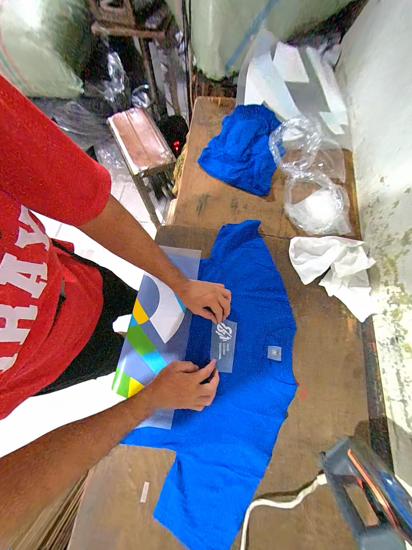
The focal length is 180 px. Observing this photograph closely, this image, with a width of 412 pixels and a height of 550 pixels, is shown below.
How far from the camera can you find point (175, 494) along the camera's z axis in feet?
1.240

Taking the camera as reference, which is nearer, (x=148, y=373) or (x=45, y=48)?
(x=148, y=373)

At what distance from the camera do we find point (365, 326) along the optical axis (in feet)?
1.629

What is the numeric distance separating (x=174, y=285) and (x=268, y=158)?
524mm

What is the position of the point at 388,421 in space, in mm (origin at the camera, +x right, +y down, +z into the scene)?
(438, 350, 438)

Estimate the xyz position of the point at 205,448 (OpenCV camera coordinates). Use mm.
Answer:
(-1, 381, 401)

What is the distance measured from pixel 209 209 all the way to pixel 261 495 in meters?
0.717

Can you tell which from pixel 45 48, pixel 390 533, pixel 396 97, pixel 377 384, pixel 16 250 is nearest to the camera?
pixel 16 250

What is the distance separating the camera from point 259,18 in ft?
1.666

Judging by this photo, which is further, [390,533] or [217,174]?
[217,174]

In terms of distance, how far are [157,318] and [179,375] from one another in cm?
15.4

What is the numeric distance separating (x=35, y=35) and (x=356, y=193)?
1543 mm

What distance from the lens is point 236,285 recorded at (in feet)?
1.697

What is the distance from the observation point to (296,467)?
400 millimetres

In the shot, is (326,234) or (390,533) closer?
(390,533)

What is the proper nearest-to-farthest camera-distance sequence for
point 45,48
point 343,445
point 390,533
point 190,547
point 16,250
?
point 16,250 < point 390,533 < point 190,547 < point 343,445 < point 45,48

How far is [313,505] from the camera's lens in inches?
15.20

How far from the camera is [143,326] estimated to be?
47.4cm

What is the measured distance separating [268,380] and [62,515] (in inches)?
31.53

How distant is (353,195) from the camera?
25.27 inches

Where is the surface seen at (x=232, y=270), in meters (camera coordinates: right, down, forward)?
(0.077, -0.014, 0.525)

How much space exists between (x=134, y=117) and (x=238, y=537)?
163.3cm

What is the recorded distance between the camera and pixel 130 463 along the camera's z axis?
392 millimetres
